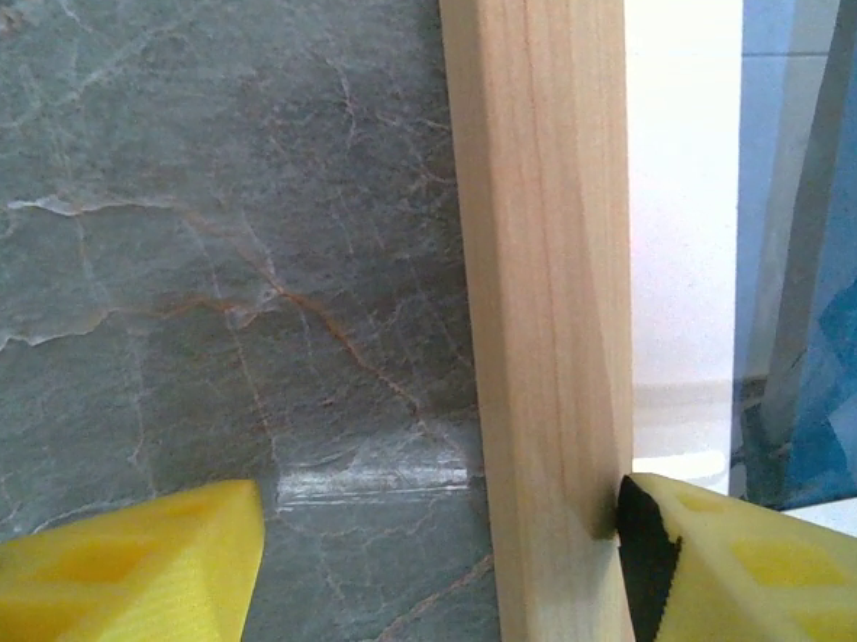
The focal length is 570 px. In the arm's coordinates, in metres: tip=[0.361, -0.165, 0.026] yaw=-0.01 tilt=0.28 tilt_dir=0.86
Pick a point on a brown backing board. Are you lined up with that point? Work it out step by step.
Brown backing board: at (531, 12)
Spot straight below the gripper: (423, 464)
Gap right in the picture ~ 0.015 m
Gap up in the picture ~ 0.076 m
Picture right, in the arm's axes = (cos(yaw), sin(yaw)) = (cos(-0.01), sin(-0.01)) = (1.000, -0.010)
Picture up, in the arm's axes = (-sin(yaw), cos(yaw)) = (0.010, 1.000)
Move = gap right * picture right + gap up * picture up = 0.015 * (1.000, -0.010) + 0.076 * (0.010, 1.000) = (0.016, 0.076) m
Target = tip + move = (0.361, -0.165) + (0.016, 0.076) = (0.377, -0.089) m
Distance to move = sqrt(0.016**2 + 0.076**2) = 0.078 m
Lined up (within 0.02 m)? 0.078 >= 0.02, so no
